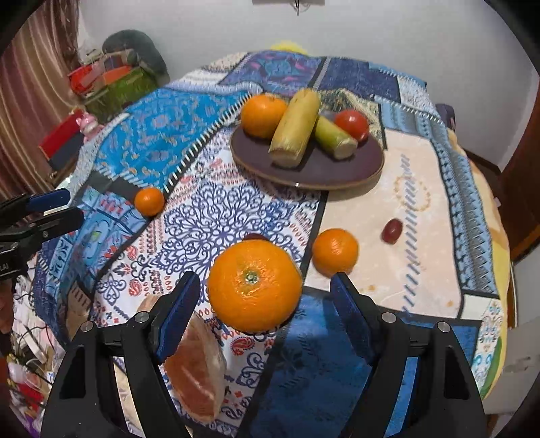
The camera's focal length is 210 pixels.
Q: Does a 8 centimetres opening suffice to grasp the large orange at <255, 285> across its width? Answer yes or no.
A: yes
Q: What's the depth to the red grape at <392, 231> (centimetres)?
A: The camera is 16.9 centimetres from the red grape at <392, 231>.
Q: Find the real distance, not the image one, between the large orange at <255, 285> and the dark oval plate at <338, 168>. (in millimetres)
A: About 168 millimetres, straight-line.
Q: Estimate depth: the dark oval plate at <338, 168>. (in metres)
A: 0.221 metres.
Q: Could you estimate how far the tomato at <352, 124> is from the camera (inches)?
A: Depth: 8.8 inches.
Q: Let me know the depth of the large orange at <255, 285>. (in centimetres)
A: 11.6 centimetres.
